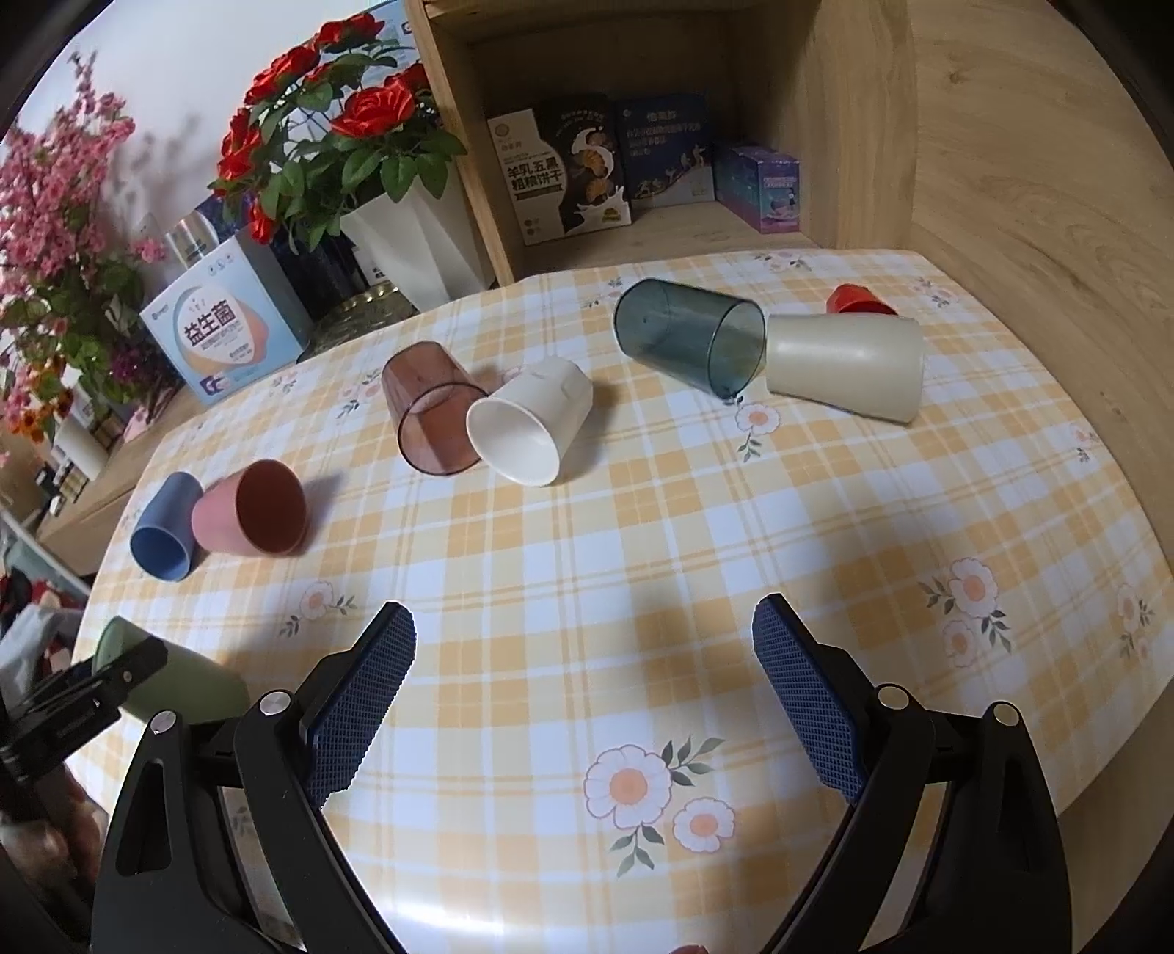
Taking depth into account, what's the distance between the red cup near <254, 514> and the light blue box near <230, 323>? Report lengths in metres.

Approx. 0.481 m.

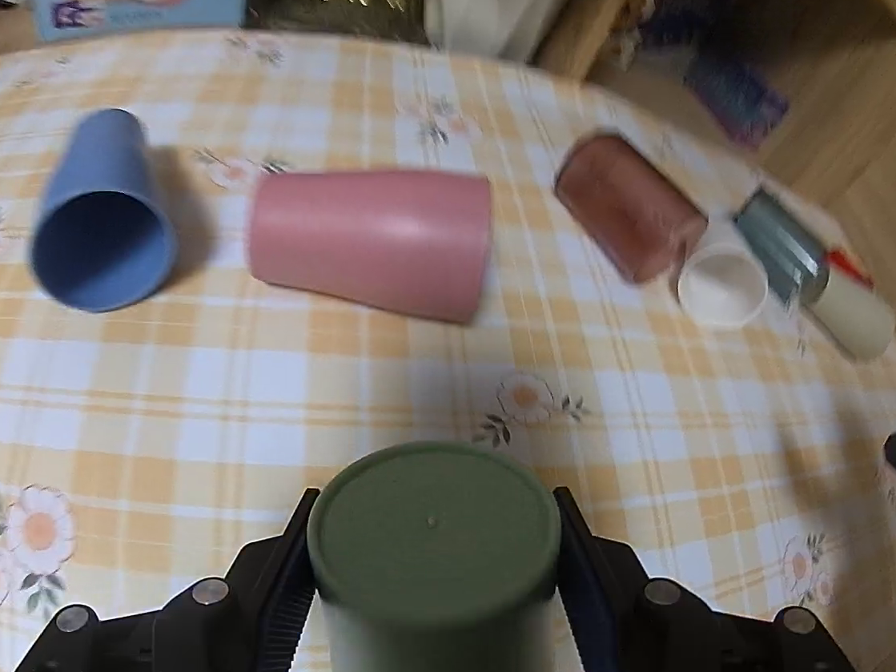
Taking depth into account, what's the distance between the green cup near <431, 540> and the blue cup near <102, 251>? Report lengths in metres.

Approx. 0.229 m.

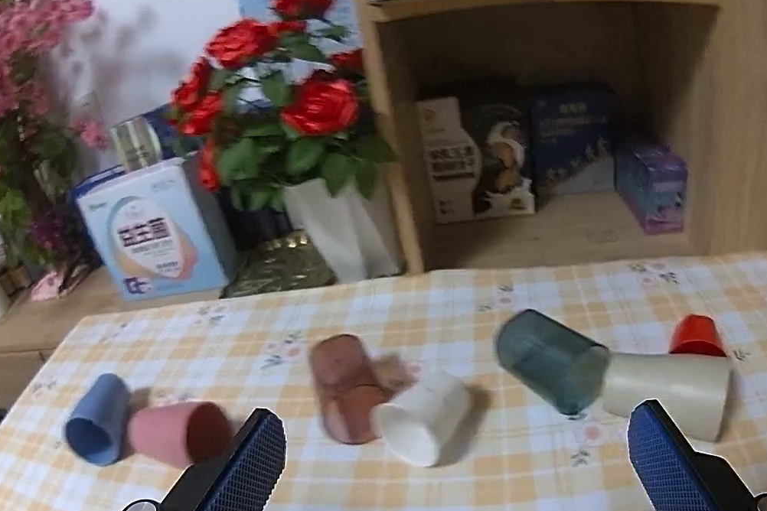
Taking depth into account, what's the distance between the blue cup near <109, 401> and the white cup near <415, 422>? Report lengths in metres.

Approx. 0.373 m.

